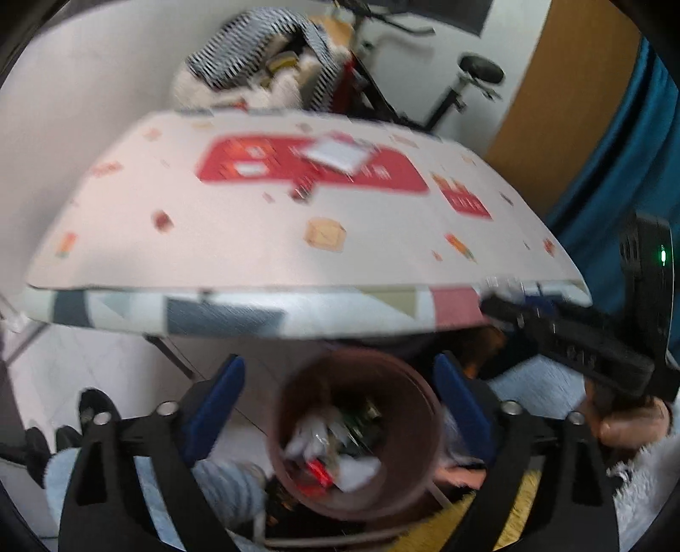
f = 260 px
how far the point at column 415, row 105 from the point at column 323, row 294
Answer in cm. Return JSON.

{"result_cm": 138.2}

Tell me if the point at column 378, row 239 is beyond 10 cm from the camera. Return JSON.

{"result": true}

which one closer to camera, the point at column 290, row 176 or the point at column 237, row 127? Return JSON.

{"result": "point at column 290, row 176"}

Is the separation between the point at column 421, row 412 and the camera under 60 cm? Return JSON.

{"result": true}

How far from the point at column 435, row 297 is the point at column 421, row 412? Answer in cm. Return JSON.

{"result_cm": 22.4}

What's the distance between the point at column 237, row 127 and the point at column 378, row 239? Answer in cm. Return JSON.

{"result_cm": 40.1}

